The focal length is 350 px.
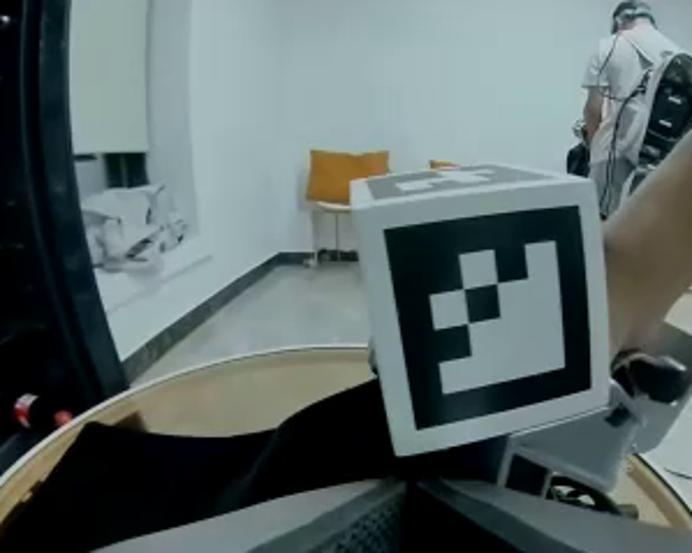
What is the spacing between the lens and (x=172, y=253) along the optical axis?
1388mm

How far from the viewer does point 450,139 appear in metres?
2.213

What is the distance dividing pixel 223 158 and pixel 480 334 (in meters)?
1.869

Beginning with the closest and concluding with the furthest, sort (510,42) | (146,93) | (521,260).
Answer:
1. (521,260)
2. (146,93)
3. (510,42)

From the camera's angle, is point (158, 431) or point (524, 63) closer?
point (158, 431)

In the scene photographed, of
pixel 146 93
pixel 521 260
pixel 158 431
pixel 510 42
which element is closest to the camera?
pixel 521 260

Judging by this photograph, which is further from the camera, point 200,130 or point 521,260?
point 200,130

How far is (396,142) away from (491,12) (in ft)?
3.626

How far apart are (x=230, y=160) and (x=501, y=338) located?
1928mm

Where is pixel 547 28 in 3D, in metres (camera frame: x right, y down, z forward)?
(1.277, -1.718, 1.866)

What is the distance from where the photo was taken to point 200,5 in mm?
1337

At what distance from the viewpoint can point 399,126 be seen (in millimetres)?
2242

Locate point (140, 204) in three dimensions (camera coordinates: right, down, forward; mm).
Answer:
(-752, -265, 1220)

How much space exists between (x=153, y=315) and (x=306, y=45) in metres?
1.944

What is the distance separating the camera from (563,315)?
0.250ft

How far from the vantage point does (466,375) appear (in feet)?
0.260

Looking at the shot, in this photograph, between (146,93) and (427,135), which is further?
(427,135)

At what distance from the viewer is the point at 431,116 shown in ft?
7.179

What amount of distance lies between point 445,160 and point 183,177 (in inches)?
63.20

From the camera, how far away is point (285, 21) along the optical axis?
2.125 m

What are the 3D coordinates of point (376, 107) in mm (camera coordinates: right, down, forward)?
(175, -1128, 2229)

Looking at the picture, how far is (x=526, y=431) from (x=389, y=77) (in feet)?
8.168

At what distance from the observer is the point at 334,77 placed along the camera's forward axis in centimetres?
220.2
